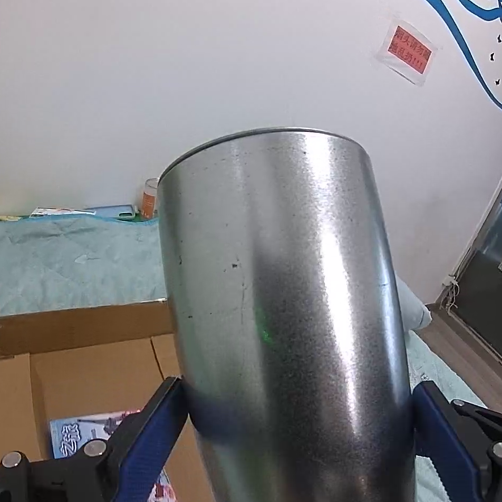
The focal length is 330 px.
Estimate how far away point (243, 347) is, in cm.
8.3
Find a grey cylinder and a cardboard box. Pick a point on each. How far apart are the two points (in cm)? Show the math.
Grey cylinder: at (280, 280), depth ≈ 8.3 cm
Cardboard box: at (89, 360), depth ≈ 38.5 cm
Gap in the image plane ≈ 30.8 cm
Depth gap = 38.5 − 8.3 = 30.2 cm
Distance = √(gap in the image plane² + depth gap²) = √(30.8² + 30.2²) = 43.1 cm
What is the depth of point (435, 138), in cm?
128.9
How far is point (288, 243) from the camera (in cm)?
8.4
